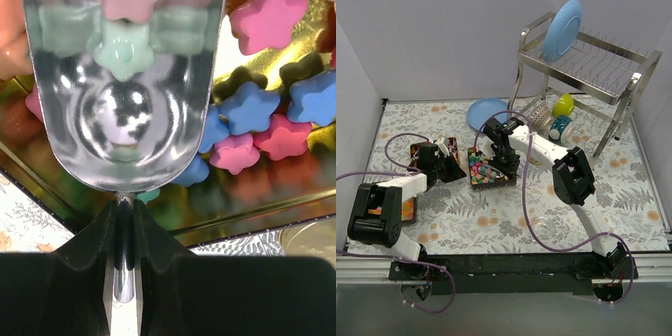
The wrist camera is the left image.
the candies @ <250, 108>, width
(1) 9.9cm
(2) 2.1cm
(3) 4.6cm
(2) 2.1cm
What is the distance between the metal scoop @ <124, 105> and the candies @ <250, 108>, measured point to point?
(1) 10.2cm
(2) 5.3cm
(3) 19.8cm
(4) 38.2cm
(2) 5.3cm
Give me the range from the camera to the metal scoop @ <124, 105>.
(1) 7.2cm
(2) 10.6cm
(2) 10.6cm
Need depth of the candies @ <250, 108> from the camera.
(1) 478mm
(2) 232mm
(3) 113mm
(3) 113mm
